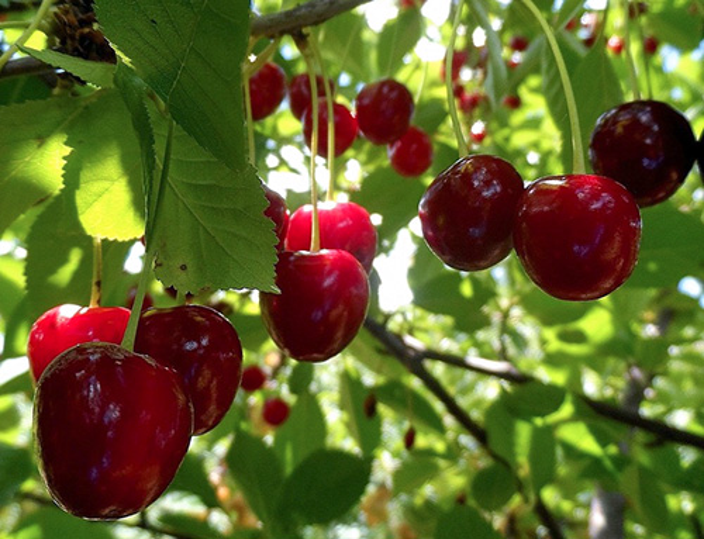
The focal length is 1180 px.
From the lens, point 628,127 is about 30.4 centimetres away.
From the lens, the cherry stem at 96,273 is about 29.5 centimetres away.
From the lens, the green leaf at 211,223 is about 26.4 centimetres away.
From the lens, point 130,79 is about 23.9 centimetres away.
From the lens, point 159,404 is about 22.4 centimetres away.
